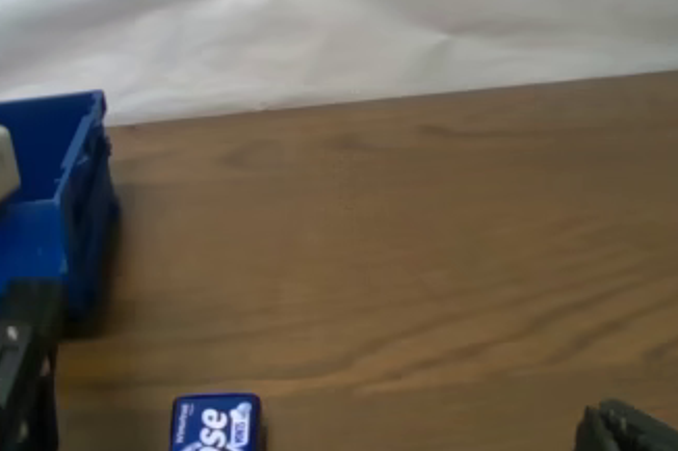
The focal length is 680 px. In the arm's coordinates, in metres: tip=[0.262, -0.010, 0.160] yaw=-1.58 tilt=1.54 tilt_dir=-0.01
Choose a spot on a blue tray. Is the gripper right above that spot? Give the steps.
Blue tray: at (67, 177)
Spot straight below the gripper: below the picture
Error right in the picture ≈ -0.120 m
Error up in the picture ≈ 0.249 m
Picture right, in the arm's axes = (cos(yaw), sin(yaw)) = (cos(-1.58), sin(-1.58)) = (-0.009, -1.000)
Picture up, in the arm's axes = (-sin(yaw), cos(yaw)) = (1.000, -0.009)
Move = error right × picture right + error up × picture up = -0.120 × (-0.009, -1.000) + 0.249 × (1.000, -0.009) = (0.250, 0.118) m
Goal = tip + move = (0.262, -0.010) + (0.250, 0.118) = (0.512, 0.108) m
Length of the move = √(0.250² + 0.118²) = 0.276 m
Lined up (within 0.02 m)? 0.276 ≥ 0.02, so no
